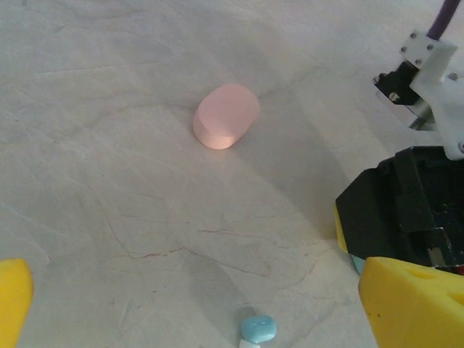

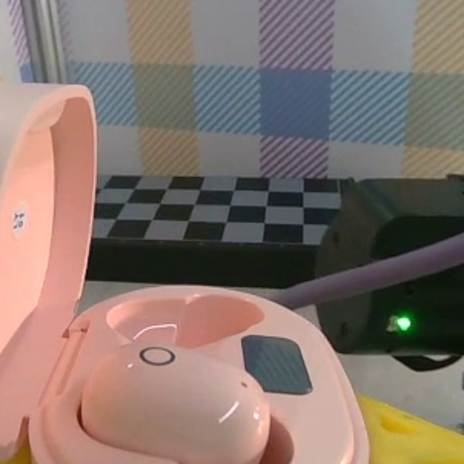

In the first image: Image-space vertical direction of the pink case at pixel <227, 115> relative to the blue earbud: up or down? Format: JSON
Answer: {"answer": "up"}
